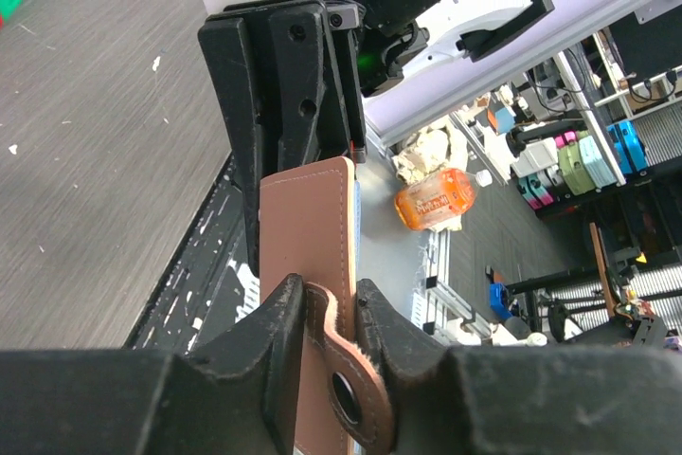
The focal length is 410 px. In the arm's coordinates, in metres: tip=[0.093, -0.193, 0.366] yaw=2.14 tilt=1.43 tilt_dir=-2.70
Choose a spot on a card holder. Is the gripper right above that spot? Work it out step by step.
Card holder: at (306, 218)
Where the gripper would land: (61, 383)
Error right in the picture ≈ -0.016 m (measured parallel to the ground, though from here the point appears right of the landing spot)
Error up in the picture ≈ 0.015 m
Picture right, in the arm's axes = (cos(yaw), sin(yaw)) = (cos(2.14), sin(2.14)) = (-0.539, 0.842)
Picture up, in the arm's axes = (-sin(yaw), cos(yaw)) = (-0.842, -0.539)
Move = error right × picture right + error up × picture up = -0.016 × (-0.539, 0.842) + 0.015 × (-0.842, -0.539) = (-0.004, -0.022) m
Goal = tip + move = (0.093, -0.193) + (-0.004, -0.022) = (0.089, -0.215) m
Distance to move = √((-0.004)² + (-0.022)²) = 0.022 m
Lined up (within 0.02 m)? 0.022 ≥ 0.02, so no
